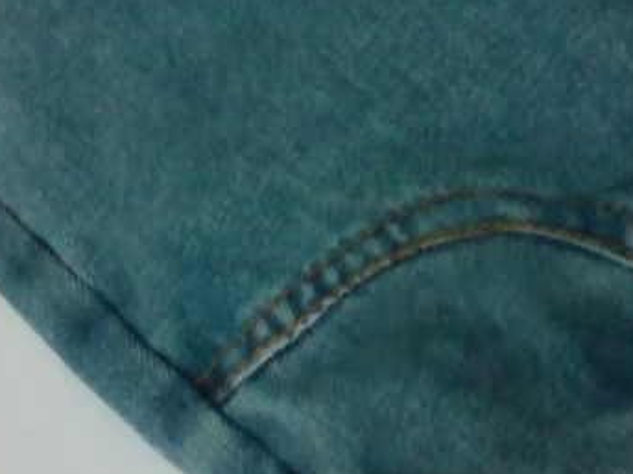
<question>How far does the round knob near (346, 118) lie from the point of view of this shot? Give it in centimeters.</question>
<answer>I don't see the round knob anywhere in the frame.</answer>
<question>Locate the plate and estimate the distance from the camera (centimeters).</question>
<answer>This image doesn't seem to have a plate in it.</answer>
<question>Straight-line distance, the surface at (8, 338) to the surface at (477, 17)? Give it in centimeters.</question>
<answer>Close to 12.7 cm.</answer>
